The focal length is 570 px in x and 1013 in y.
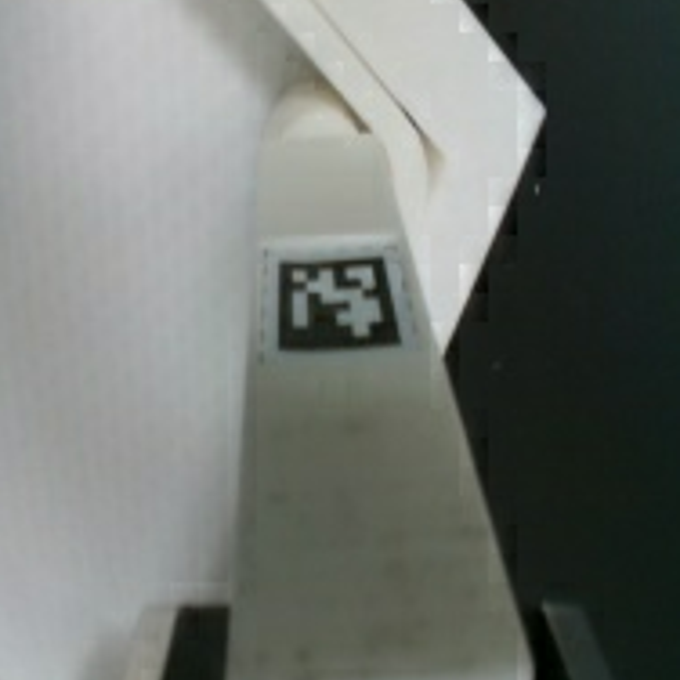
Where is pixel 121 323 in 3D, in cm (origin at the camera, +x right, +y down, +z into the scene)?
(-7.1, -0.3, 18.4)

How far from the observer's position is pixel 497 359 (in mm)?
211

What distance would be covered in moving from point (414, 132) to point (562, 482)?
0.382 feet

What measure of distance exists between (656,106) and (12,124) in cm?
20.5

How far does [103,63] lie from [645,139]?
0.578 feet

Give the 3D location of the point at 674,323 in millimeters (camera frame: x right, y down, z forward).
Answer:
(124, -3, 218)

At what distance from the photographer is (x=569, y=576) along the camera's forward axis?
239 millimetres

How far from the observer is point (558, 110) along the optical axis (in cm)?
19.2

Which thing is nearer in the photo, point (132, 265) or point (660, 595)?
point (132, 265)

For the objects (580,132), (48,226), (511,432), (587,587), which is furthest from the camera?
(587,587)

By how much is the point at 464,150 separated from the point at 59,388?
0.14 meters

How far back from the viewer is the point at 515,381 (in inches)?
8.44

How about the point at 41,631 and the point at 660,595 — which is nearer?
the point at 41,631

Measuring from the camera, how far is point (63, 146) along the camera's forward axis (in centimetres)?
16.8

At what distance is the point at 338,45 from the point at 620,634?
195 millimetres

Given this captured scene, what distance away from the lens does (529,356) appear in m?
0.21

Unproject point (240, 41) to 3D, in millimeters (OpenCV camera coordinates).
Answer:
(-30, -50, 169)

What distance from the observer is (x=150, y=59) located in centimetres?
16.6

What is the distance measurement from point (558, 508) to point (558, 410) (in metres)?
0.03

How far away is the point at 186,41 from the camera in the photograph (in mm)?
167

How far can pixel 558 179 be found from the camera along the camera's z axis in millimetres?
198

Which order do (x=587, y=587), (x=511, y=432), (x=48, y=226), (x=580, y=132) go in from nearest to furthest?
1. (x=48, y=226)
2. (x=580, y=132)
3. (x=511, y=432)
4. (x=587, y=587)

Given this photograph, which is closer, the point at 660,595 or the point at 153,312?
the point at 153,312
